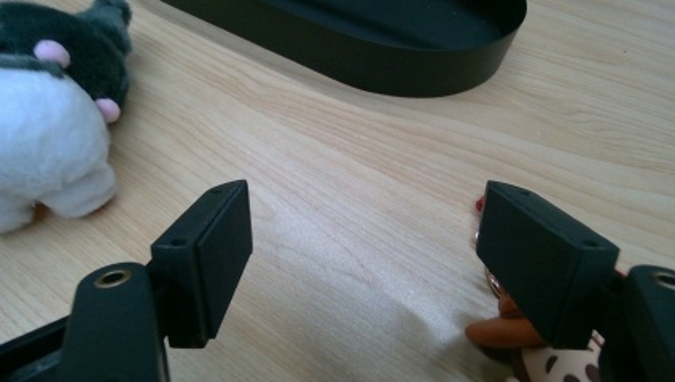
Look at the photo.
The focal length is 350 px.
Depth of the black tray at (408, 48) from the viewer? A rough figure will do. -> 17 cm
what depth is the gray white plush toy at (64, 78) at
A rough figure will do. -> 12 cm
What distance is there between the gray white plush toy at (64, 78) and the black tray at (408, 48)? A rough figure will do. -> 14 cm
